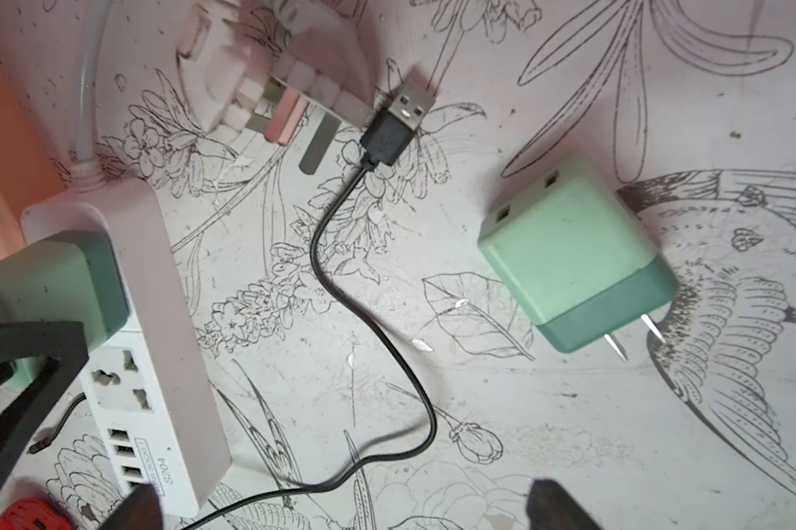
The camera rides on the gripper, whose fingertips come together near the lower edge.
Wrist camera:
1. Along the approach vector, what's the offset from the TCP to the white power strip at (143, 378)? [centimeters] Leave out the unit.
11.2
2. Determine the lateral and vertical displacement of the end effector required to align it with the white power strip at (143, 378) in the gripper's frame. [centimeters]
9.3 to the left / 7.0 down
